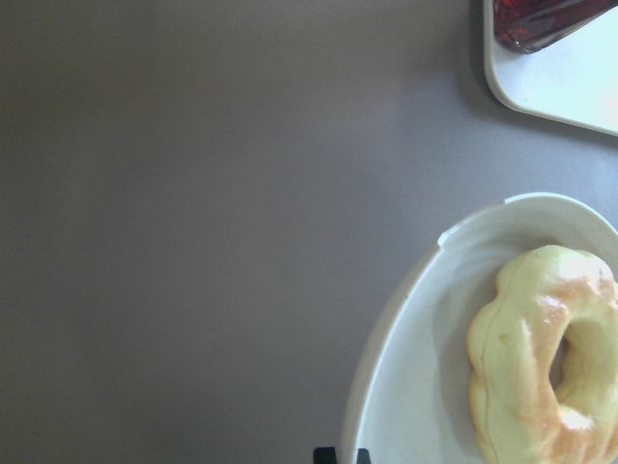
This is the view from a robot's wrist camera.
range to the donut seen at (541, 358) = 16.4 cm.
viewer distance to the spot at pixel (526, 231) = 18.9 cm.
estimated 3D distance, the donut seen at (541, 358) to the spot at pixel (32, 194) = 23.3 cm.
